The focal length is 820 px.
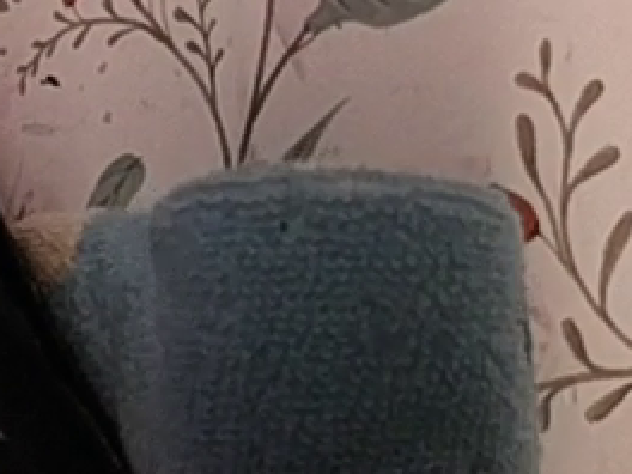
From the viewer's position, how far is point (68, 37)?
168mm

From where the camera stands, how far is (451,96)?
0.127 metres

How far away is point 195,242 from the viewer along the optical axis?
84 mm

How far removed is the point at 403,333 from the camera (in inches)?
3.13

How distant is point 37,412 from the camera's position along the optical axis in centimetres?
10.7

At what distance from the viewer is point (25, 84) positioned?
172mm

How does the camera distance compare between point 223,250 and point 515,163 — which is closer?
point 223,250

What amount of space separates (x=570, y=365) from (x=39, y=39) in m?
0.131

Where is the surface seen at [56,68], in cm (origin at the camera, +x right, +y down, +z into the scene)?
(-5.6, -3.6, 16.8)

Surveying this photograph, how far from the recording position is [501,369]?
0.083 metres

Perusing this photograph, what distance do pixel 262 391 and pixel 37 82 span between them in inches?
4.58

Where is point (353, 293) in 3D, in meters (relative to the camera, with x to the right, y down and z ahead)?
(0.004, 0.006, 0.080)

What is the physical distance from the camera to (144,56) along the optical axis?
15.7 centimetres

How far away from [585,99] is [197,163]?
6.9cm

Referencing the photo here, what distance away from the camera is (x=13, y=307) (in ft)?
0.341

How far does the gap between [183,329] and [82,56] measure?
0.328ft

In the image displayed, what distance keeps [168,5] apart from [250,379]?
0.099 metres

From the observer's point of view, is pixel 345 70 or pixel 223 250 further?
pixel 345 70

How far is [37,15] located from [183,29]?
4.4 centimetres

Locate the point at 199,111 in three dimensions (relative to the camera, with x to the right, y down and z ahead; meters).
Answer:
(-0.021, -0.023, 0.148)

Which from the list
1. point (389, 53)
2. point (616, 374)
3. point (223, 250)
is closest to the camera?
point (223, 250)

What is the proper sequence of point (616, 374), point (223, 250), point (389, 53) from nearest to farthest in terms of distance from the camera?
point (223, 250) < point (616, 374) < point (389, 53)
